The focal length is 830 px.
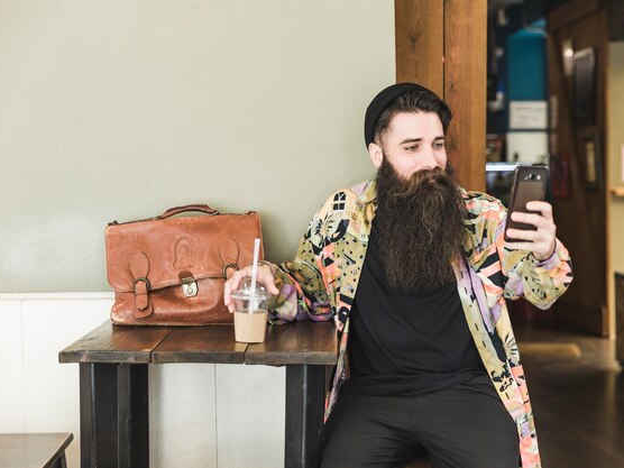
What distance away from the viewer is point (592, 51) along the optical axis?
22.1 feet

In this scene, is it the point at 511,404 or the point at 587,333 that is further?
the point at 587,333

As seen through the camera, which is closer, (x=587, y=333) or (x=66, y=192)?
(x=66, y=192)

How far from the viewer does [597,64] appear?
6640 millimetres

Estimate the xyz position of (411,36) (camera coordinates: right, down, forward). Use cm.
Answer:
(33, -66, 278)

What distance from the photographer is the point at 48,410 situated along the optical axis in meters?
2.61

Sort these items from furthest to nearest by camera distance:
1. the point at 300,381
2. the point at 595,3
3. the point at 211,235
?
the point at 595,3 > the point at 211,235 > the point at 300,381

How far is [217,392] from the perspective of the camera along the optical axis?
2.61 meters

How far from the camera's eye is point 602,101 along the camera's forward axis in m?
6.61

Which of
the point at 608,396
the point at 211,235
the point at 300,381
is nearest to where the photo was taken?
the point at 300,381

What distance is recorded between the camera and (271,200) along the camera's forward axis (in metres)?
2.57

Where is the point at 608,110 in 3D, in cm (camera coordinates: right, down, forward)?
(235, -98, 653)

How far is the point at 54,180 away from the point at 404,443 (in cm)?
133

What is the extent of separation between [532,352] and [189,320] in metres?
4.35

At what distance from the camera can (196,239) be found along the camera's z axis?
7.67ft

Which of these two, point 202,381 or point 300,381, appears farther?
point 202,381

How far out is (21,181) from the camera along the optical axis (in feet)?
8.45

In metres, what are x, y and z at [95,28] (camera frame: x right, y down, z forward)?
(-0.66, -0.63, 2.55)

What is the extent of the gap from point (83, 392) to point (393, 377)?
806mm

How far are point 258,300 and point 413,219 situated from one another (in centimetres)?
53

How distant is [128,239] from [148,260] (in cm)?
9

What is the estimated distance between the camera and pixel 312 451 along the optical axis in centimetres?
202

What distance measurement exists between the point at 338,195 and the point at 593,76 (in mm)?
4965
